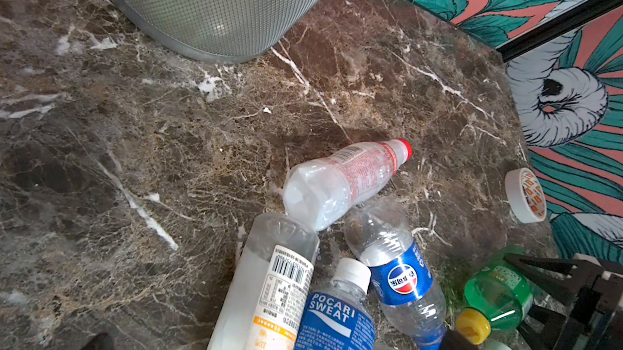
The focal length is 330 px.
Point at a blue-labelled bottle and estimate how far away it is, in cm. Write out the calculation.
Pixel: (378, 234)
Endpoints: (377, 292), (427, 268)
Size in pixels = sqrt((427 - 377)**2 + (292 - 268)**2) = 55 px
Physical size ~ 5.2 cm
Depth = focal length * physical size / size in pixels = 330 * 5.2 / 55 = 31.2 cm
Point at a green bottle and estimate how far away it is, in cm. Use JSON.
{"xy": [498, 290], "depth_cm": 37.1}
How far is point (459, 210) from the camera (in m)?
0.487
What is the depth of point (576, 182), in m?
0.672
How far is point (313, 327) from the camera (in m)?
0.250
